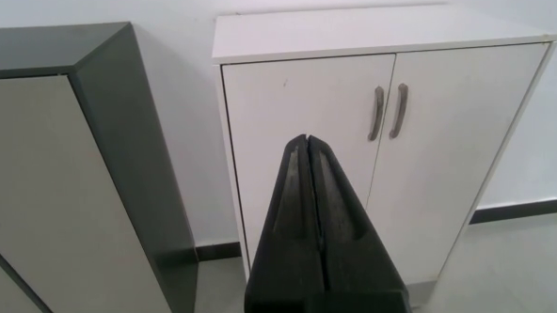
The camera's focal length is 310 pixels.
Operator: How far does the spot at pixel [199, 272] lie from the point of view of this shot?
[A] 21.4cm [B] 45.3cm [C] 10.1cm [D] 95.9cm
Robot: D
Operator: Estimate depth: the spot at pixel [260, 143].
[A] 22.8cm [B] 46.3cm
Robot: B
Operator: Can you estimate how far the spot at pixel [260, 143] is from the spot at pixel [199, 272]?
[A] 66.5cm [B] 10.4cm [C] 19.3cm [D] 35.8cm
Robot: A
